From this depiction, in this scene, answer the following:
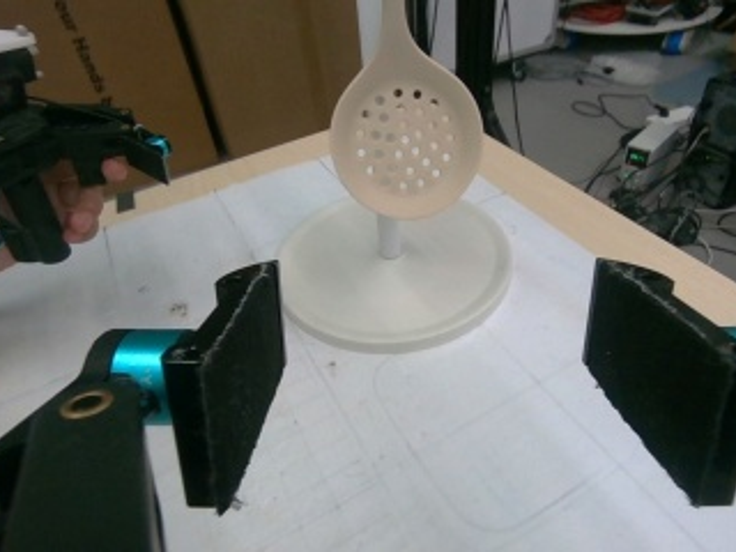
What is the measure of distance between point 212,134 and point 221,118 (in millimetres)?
133

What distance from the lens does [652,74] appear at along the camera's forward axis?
7.232 feet

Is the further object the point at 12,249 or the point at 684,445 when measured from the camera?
the point at 12,249

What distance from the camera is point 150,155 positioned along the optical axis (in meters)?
0.338

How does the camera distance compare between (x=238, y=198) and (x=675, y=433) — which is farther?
(x=238, y=198)

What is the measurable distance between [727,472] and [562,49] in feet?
9.548

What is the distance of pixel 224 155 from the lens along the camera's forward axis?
206.0 cm

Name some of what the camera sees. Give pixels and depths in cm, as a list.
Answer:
- bowl [408,125]: 33.6 cm

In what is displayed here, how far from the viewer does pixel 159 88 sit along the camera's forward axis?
5.980ft

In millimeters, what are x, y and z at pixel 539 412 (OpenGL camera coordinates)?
(113, -90, -325)

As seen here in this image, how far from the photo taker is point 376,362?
1.220 ft

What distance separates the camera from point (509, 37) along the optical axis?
223.6 cm

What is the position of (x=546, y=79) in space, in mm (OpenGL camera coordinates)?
(834, 920, -2302)

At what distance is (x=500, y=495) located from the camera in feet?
0.945

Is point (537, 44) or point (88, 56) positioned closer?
point (88, 56)

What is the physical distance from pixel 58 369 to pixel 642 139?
1.642 meters

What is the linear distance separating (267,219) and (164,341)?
1.516 ft

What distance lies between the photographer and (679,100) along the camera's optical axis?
200.4cm
